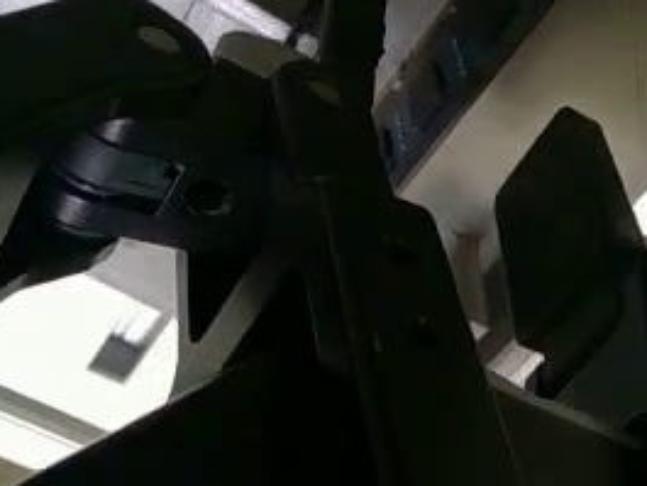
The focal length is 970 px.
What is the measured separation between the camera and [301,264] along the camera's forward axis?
90 mm

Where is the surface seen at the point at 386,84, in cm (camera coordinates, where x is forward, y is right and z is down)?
(16.5, 1.1, -2.7)

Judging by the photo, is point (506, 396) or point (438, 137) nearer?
point (506, 396)

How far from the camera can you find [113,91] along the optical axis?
0.097 m

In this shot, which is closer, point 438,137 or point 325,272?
point 325,272

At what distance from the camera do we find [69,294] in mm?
208

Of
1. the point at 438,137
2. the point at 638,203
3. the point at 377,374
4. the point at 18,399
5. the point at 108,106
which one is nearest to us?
the point at 377,374

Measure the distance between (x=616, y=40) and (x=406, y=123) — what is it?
0.040 metres

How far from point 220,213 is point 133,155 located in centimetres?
1.2

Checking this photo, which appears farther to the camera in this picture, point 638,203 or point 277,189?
point 638,203

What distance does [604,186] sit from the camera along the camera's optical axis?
129 millimetres

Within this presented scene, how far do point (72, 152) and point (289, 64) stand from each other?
1.16 inches

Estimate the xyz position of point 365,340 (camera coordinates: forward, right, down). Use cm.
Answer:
(7.8, 0.3, 0.8)

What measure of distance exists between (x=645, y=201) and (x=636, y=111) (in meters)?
0.026

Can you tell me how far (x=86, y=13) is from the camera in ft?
0.339

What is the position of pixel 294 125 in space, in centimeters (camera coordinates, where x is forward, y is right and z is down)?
(10.4, -0.3, -1.3)

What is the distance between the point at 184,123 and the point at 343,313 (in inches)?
1.33

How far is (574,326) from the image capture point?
11.9 cm

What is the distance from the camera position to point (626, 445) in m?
0.090

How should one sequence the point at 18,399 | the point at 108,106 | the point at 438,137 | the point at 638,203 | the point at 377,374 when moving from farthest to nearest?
the point at 18,399 > the point at 638,203 > the point at 438,137 > the point at 108,106 > the point at 377,374

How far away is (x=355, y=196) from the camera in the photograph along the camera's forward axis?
0.312 ft

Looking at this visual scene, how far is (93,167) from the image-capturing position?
0.099 m
